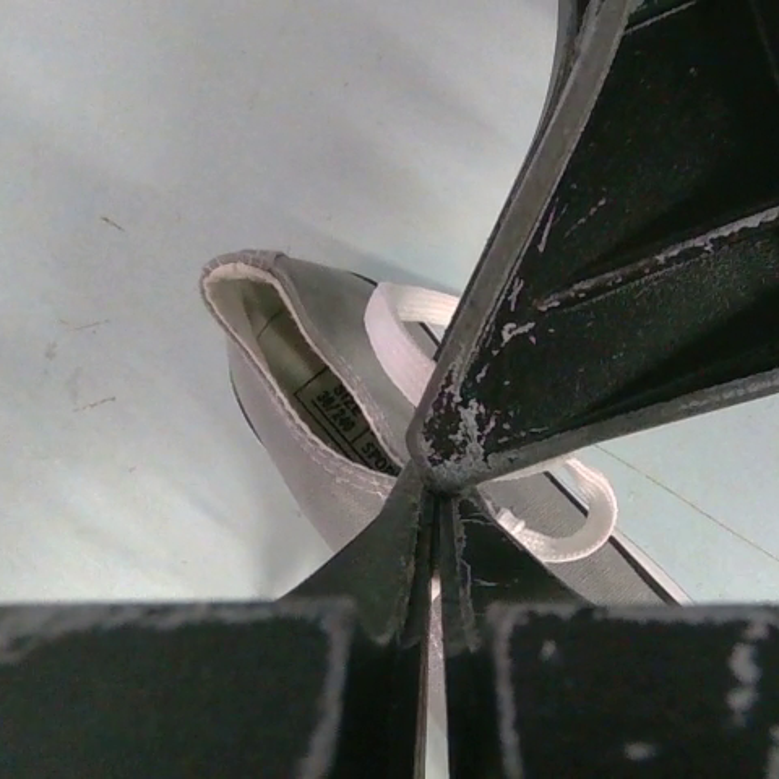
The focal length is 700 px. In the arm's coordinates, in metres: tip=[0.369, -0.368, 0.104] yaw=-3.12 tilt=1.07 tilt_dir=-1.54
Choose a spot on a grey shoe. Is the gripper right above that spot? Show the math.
Grey shoe: pixel (322, 401)
Spot straight below the gripper: (438, 473)
Error right in the picture ≈ -0.033 m
Error up in the picture ≈ 0.023 m
Picture right, in the arm's axes = (cos(yaw), sin(yaw)) = (cos(-3.12), sin(-3.12)) = (-1.000, -0.022)
Picture up, in the arm's axes = (-sin(yaw), cos(yaw)) = (0.022, -1.000)
Move = error right × picture right + error up × picture up = -0.033 × (-1.000, -0.022) + 0.023 × (0.022, -1.000) = (0.034, -0.022) m
Target = tip + move = (0.369, -0.368) + (0.034, -0.022) = (0.403, -0.390) m
Distance to move = √(0.034² + (-0.022)²) = 0.040 m
Lined up (within 0.02 m)? 0.040 ≥ 0.02, so no
